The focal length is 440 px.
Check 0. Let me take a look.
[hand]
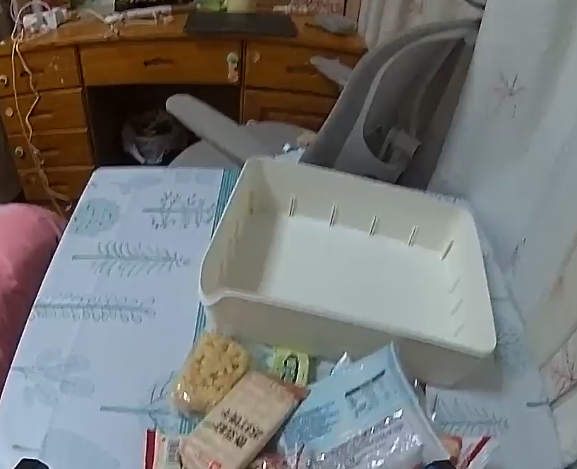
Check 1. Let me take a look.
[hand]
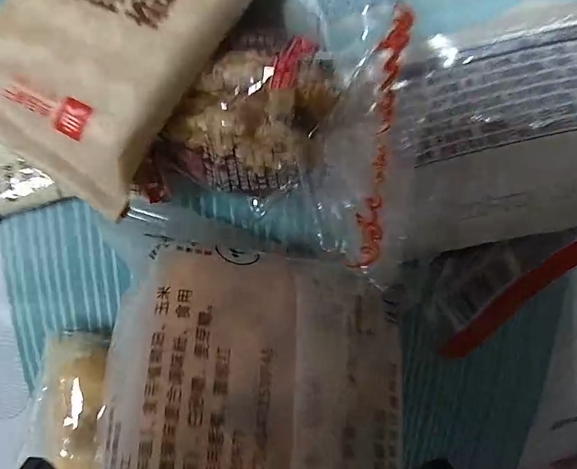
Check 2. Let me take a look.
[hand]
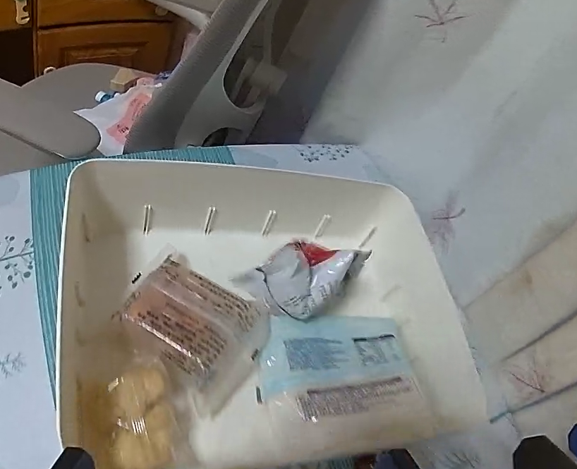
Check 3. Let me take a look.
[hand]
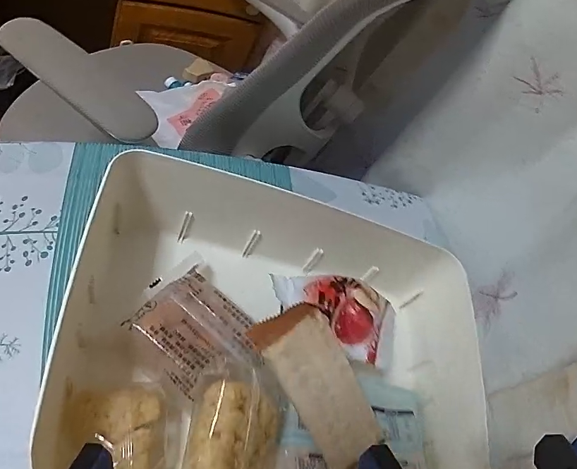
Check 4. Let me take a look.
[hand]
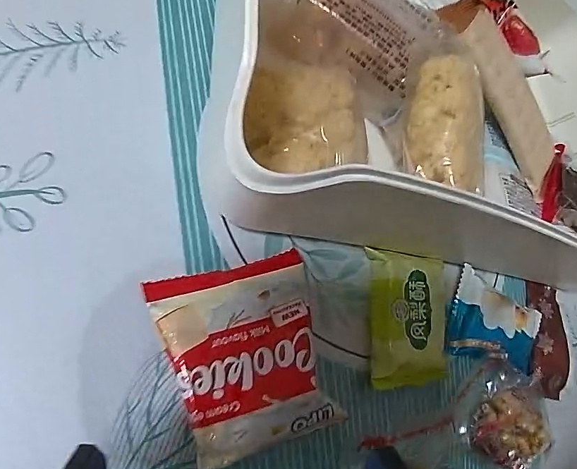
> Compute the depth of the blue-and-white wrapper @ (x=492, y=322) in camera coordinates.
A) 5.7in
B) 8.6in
B
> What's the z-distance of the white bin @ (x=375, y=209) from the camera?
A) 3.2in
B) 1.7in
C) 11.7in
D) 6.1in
D
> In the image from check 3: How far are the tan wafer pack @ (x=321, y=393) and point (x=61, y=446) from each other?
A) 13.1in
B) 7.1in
B
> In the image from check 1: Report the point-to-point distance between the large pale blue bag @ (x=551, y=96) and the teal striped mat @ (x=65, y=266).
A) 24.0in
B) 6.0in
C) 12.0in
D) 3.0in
B
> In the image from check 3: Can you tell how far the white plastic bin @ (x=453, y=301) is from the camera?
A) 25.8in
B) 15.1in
B
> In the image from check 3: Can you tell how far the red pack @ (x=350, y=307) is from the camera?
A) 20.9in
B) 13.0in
B
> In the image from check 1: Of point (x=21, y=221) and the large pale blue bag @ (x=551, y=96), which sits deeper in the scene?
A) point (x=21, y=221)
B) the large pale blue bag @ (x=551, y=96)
A
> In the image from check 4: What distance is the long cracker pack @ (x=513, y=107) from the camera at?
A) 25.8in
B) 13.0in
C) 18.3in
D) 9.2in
D
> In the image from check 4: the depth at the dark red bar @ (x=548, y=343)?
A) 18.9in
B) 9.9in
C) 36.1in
B
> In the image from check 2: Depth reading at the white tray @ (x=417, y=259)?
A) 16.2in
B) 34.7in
A
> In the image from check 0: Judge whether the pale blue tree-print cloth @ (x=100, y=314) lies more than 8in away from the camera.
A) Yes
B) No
A
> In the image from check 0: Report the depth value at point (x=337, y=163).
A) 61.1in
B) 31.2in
B
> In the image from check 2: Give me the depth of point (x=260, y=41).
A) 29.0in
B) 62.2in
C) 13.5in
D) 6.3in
A
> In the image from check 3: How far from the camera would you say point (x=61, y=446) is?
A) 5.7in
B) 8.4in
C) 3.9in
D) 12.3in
B
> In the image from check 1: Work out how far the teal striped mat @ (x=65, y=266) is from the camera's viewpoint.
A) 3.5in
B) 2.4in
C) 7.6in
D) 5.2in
D
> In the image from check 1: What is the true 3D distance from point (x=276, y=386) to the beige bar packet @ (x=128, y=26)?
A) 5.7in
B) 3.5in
B
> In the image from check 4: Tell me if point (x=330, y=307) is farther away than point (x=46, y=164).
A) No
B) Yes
B
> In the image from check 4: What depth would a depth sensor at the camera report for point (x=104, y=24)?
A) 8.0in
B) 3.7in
A
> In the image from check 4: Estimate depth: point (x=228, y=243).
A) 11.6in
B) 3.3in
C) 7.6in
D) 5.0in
C
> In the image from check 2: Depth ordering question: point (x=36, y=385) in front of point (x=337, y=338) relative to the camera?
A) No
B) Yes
B
